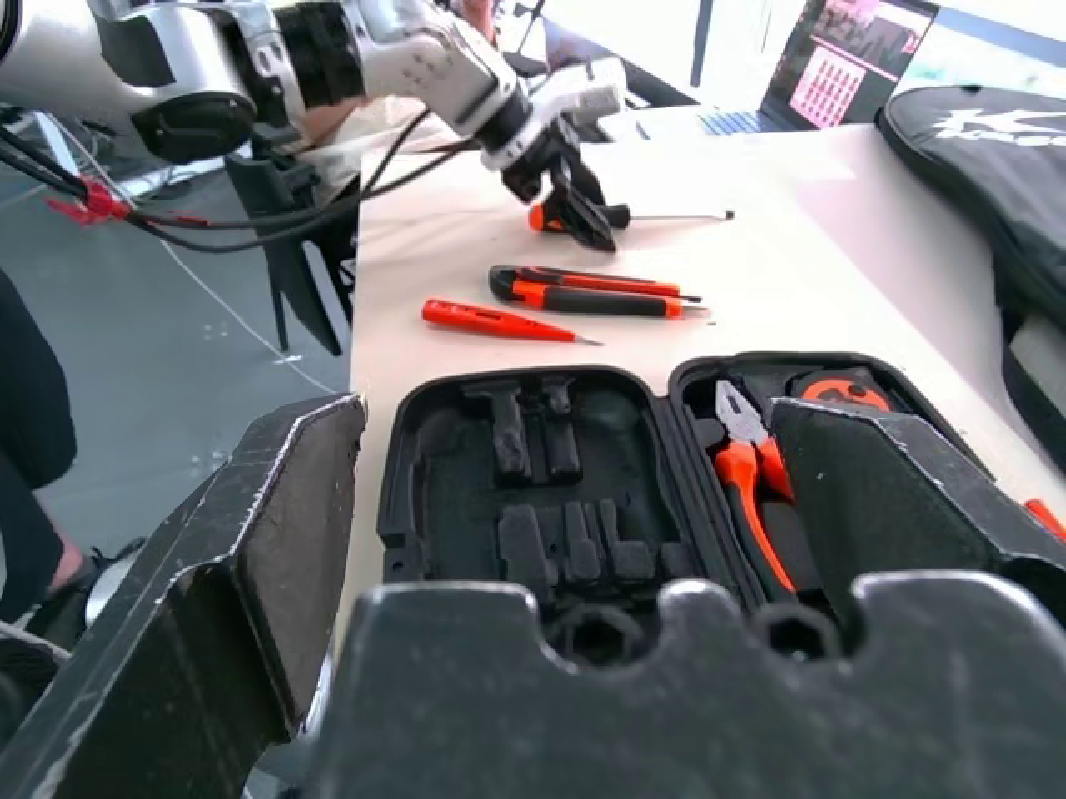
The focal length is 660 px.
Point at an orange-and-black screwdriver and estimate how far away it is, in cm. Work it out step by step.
Position in the image: (535, 287)
Edge pixels: (489, 282), (701, 307)
Size in the image = sqrt((701 - 489)**2 + (307 - 282)**2) = 213 px
Real size ~ 14.9 cm
Depth = focal length * real size / size in the image = 660 * 14.9 / 213 = 46.2 cm
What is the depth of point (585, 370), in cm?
36.9
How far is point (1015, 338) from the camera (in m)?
0.43
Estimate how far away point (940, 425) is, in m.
0.34
